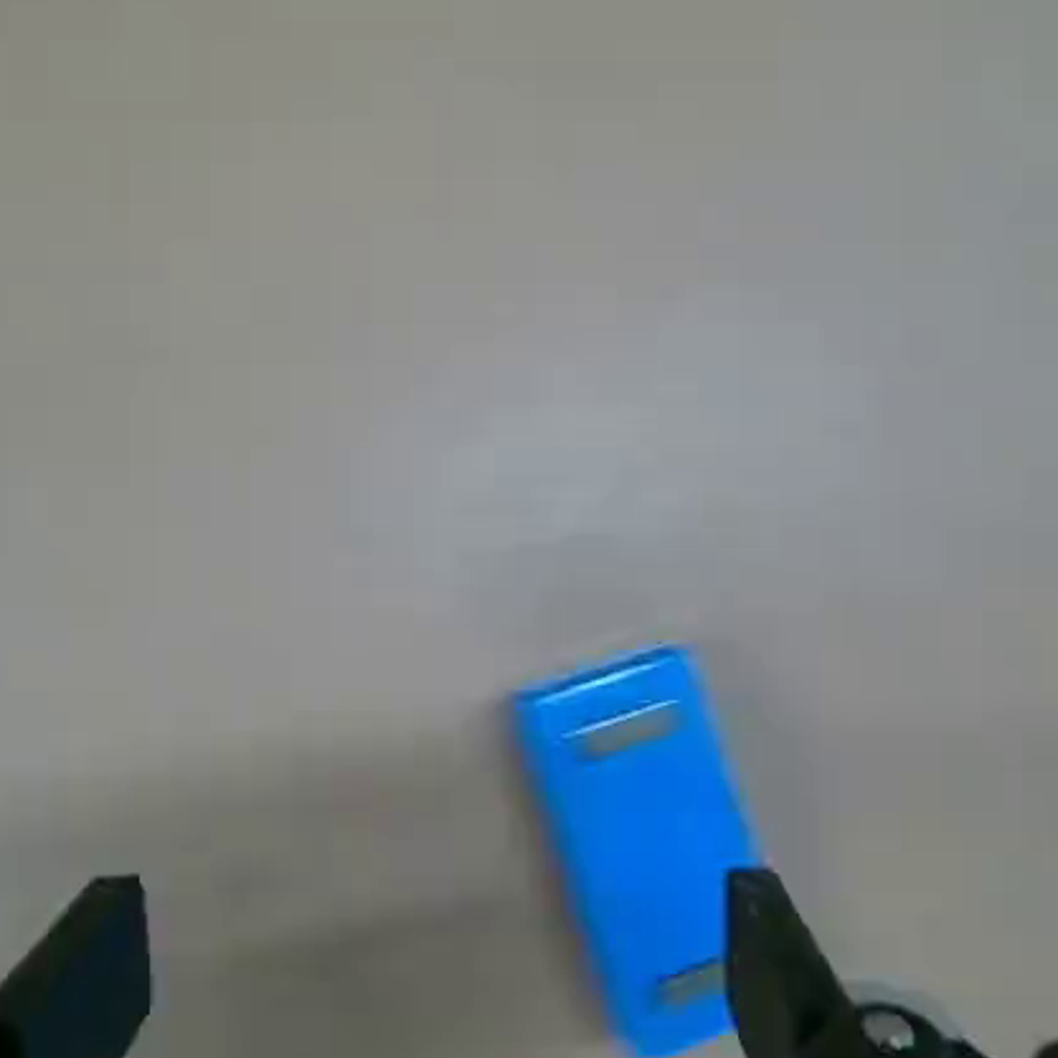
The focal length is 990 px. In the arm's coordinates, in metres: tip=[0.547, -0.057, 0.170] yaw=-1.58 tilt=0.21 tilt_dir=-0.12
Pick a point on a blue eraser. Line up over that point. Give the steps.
Blue eraser: pixel (622, 744)
Spot straight below the gripper: (462, 750)
Error right in the image ≈ 0.047 m
Error up in the image ≈ 0.004 m
Image right, in the arm's axes = (cos(yaw), sin(yaw)) = (cos(-1.58), sin(-1.58)) = (-0.009, -1.000)
Image up, in the arm's axes = (-sin(yaw), cos(yaw)) = (1.000, -0.009)
Move = error right * image right + error up * image up = 0.047 * (-0.009, -1.000) + 0.004 * (1.000, -0.009) = (0.004, -0.047) m
New position = tip + move = (0.547, -0.057) + (0.004, -0.047) = (0.551, -0.104) m
Distance to move = sqrt(0.004^2 + (-0.047)^2) = 0.047 m
Already lined up (within 0.02 m)? 0.047 >= 0.02, so no
